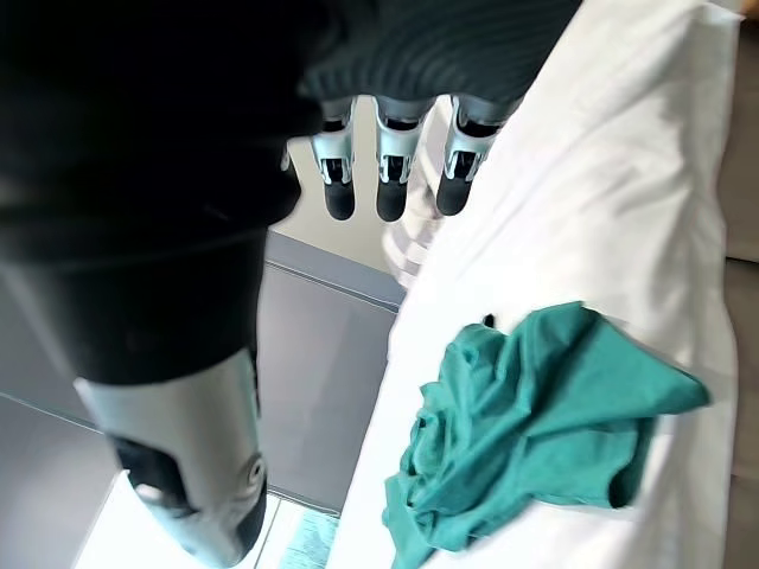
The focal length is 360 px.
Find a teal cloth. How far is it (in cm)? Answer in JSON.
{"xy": [541, 414], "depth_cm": 22.1}
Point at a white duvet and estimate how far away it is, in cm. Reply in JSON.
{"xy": [591, 121], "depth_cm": 34.9}
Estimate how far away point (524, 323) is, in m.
0.242
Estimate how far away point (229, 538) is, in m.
0.078
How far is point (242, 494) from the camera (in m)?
0.076
